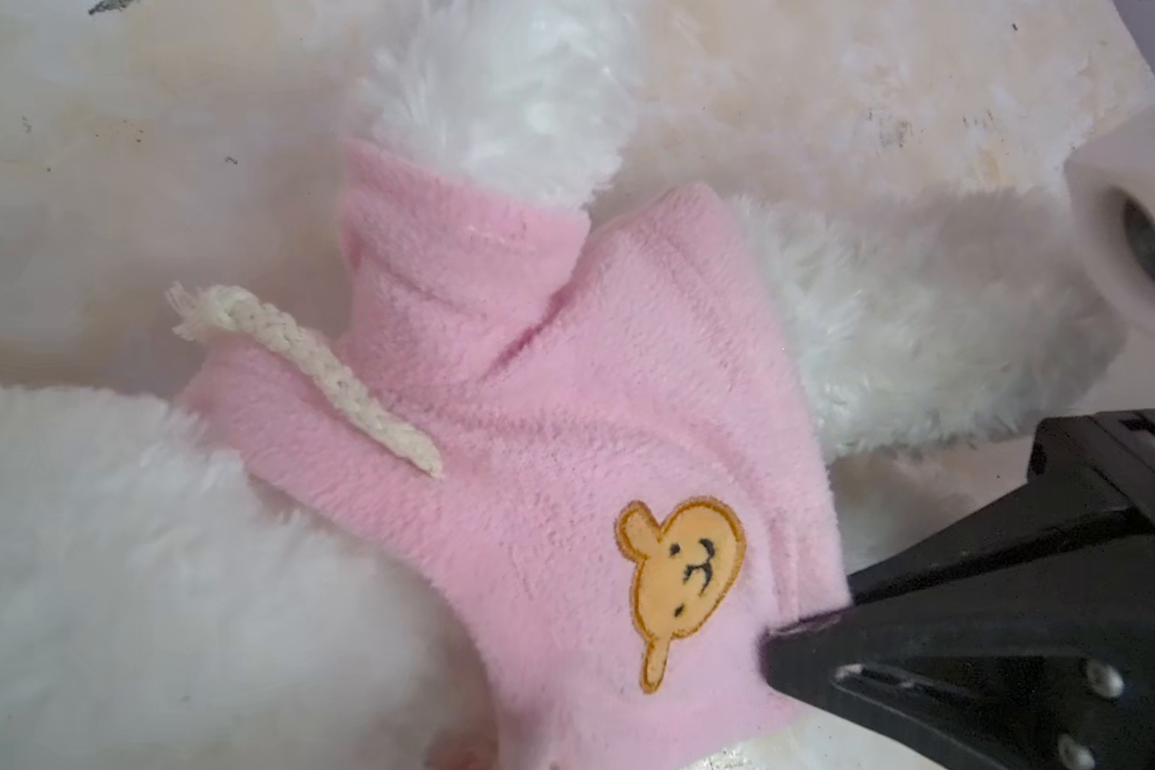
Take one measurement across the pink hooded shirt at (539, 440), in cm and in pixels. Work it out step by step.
Real span: about 13.8 cm
Edges: (357, 144), (726, 745)
Span in pixels = sqrt((726 - 357)^2 + (745 - 144)^2) = 705 px
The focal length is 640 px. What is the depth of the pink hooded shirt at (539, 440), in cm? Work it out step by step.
Depth = focal length * real span / span in pixels = 640 * 13.8 / 705 = 12.5 cm
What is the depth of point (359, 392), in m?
0.10
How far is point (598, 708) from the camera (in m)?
0.13
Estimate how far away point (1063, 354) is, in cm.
15.6
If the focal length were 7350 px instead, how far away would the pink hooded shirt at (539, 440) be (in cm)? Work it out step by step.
Depth = focal length * real span / span in pixels = 7350 * 13.8 / 705 = 143.9 cm
